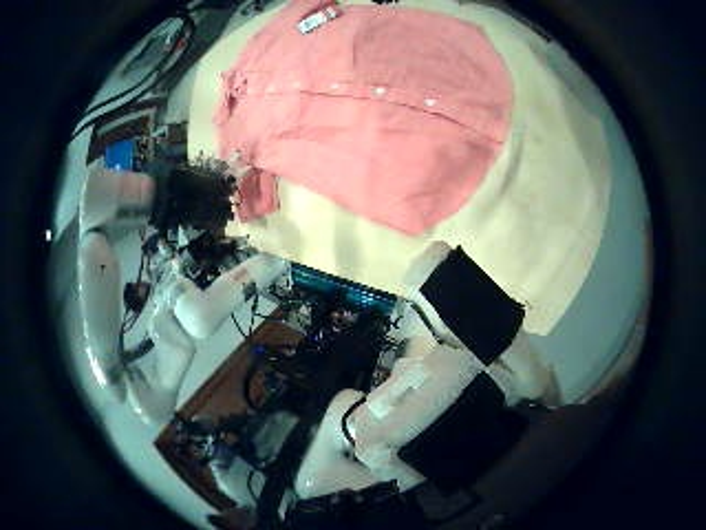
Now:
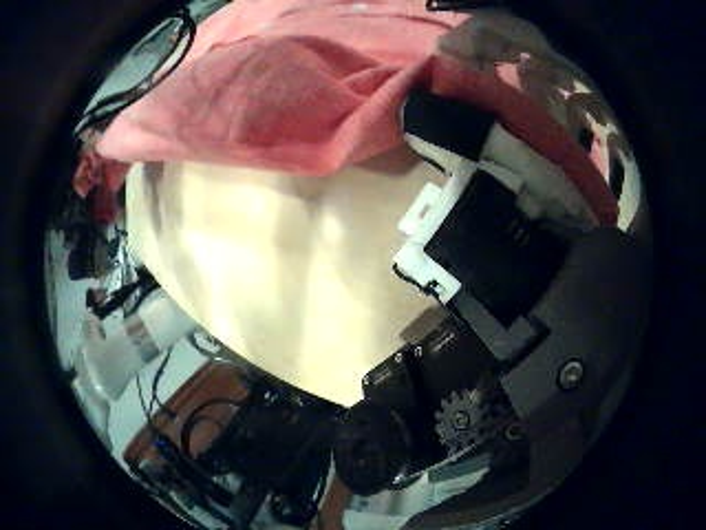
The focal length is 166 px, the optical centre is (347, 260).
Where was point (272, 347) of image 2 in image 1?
[354, 257]
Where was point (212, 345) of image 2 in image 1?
[289, 288]
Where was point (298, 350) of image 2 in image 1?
[369, 254]
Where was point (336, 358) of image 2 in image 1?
[387, 255]
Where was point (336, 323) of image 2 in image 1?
[388, 235]
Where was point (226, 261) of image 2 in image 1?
[336, 215]
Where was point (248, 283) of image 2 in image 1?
[348, 224]
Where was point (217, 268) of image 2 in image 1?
[329, 220]
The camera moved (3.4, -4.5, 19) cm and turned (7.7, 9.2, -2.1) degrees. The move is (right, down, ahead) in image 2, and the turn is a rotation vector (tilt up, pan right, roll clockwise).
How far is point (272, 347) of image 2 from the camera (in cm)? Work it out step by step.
Match in image 1: (354, 257)
Lens distortion: too large to triangulate
Depth by eye ≈ 14.1 cm
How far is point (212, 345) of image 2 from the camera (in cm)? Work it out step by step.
Match in image 1: (289, 288)
Lens distortion: too large to triangulate
Depth by eye ≈ 29.7 cm
